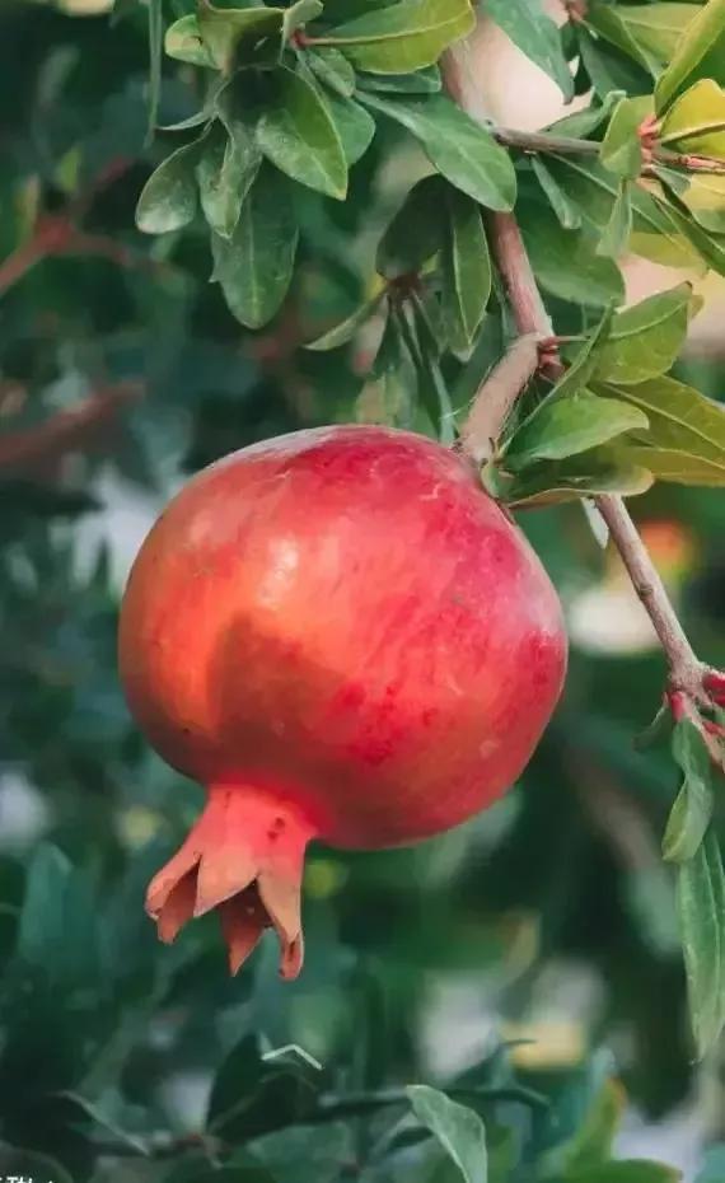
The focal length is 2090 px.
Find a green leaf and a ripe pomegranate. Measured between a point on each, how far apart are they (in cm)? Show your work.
Green leaf: pixel (702, 940), depth ≈ 42.2 cm
Ripe pomegranate: pixel (331, 663), depth ≈ 37.4 cm
Difference across the image ≈ 9.4 cm
Depth difference = 42.2 - 37.4 = 4.8 cm
Distance = √(difference across the image² + depth difference²) = √(9.4² + 4.8²) = 10.6 cm
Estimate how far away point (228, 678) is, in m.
0.38
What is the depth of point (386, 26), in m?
0.41
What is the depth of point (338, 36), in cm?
41.0
